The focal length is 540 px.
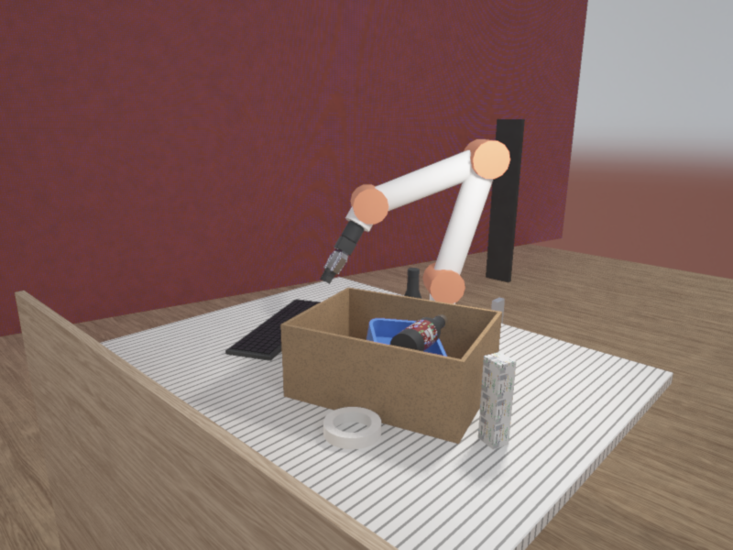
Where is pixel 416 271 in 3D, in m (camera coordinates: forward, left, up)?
(1.345, -0.123, 0.008)

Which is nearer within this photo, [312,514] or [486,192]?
[312,514]

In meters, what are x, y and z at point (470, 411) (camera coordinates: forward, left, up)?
(1.083, -0.207, -0.271)

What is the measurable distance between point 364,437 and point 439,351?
275 millimetres

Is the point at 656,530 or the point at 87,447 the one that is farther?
the point at 656,530

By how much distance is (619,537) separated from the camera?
1759mm

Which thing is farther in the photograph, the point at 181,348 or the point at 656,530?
the point at 656,530

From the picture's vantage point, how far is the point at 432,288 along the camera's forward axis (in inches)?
60.73

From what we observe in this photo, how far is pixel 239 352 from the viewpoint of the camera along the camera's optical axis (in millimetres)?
1396

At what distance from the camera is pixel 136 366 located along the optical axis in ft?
4.402

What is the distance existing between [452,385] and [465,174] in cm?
69.2

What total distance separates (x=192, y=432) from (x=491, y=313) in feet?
2.382

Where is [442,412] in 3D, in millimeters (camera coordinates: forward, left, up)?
(1031, -143, -259)

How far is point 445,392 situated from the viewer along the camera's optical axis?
3.337ft

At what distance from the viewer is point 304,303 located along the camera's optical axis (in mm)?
1749

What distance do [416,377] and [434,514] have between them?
0.855 feet

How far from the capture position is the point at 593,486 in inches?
78.92

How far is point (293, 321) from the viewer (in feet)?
3.882

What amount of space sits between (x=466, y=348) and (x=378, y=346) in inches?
12.72

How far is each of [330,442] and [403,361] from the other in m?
0.205

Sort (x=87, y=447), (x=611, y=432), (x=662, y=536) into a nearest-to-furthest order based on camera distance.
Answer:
(x=611, y=432) < (x=87, y=447) < (x=662, y=536)

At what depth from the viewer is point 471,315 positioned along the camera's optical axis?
127.0 centimetres

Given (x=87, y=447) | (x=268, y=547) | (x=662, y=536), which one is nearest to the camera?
(x=268, y=547)
